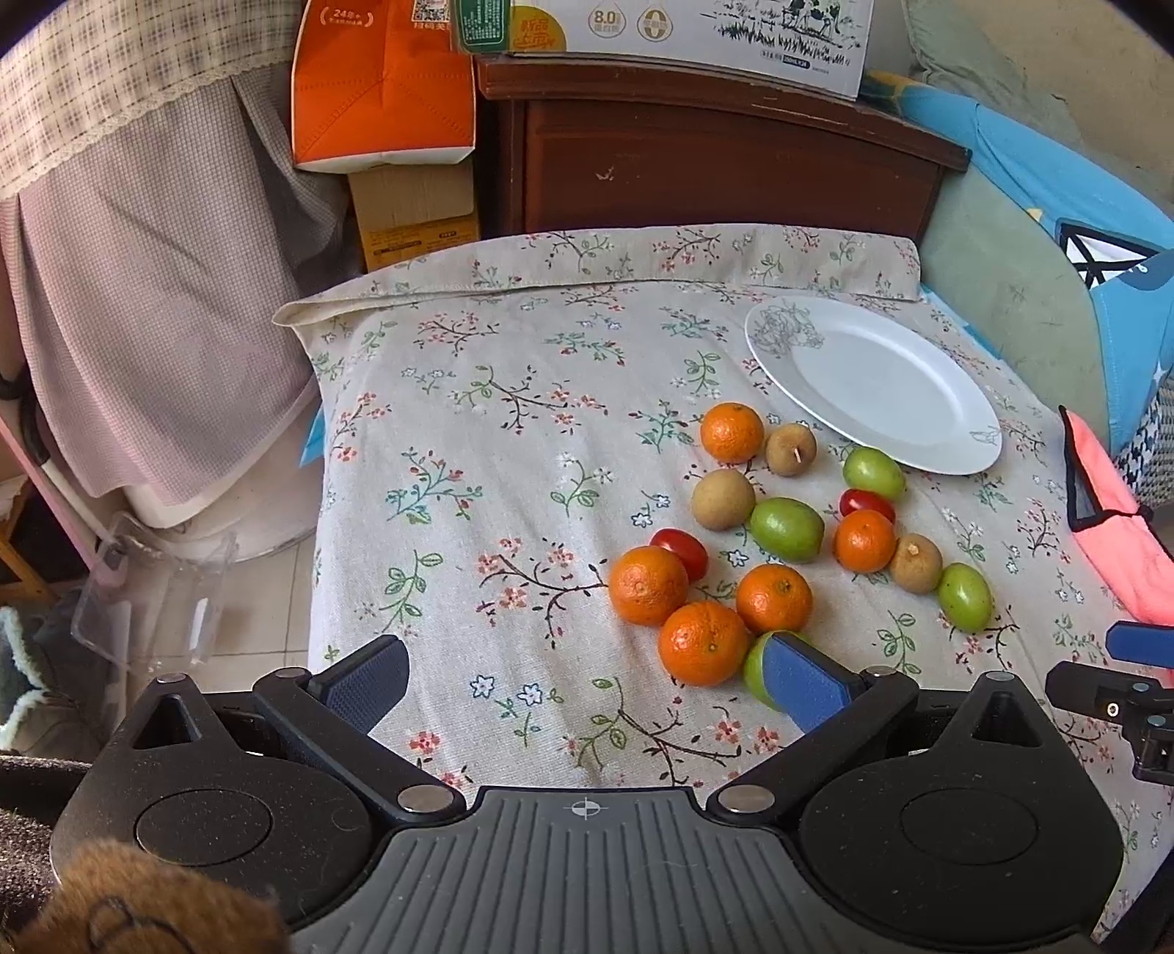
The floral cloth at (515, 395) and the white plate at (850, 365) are 23.7cm apart.
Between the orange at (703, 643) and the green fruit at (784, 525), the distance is 7.4cm.
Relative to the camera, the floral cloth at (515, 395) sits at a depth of 30.8cm.
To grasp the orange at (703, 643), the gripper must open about 3.3cm.
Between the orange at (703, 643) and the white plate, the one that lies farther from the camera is the white plate.
